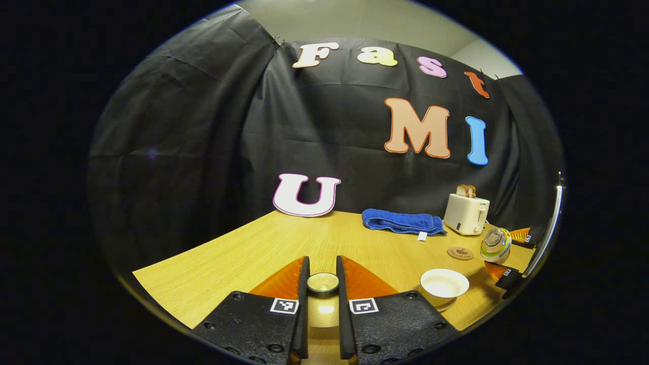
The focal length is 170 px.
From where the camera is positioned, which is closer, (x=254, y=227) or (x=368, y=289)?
(x=368, y=289)

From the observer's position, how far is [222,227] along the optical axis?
63.0cm

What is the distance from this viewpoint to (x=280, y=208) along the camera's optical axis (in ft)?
2.012

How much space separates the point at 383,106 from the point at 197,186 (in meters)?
0.904

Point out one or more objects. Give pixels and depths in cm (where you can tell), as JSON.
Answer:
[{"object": "round brown coaster", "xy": [460, 253]}, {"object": "folded blue towel", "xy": [403, 222], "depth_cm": 52.3}, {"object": "small round teacup lid", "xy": [323, 283], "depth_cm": 10.2}, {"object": "white toaster", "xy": [466, 213]}]

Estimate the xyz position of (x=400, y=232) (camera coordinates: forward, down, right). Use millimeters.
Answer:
(478, 179, 257)

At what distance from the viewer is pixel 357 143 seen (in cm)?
72.2

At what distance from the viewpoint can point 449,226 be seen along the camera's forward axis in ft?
1.676

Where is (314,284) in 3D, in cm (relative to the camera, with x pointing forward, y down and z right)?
(10.0, 8.4, -0.7)

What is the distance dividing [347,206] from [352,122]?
460 millimetres

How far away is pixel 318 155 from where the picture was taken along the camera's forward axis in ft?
2.585

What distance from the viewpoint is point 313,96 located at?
74.5cm

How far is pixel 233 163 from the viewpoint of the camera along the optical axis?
26.62 inches

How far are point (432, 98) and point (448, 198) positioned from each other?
0.581 m

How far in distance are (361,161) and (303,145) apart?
30.2 cm

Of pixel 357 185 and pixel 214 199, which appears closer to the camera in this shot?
pixel 214 199

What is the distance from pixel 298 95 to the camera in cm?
76.5

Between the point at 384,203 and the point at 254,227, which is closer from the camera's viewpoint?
the point at 254,227
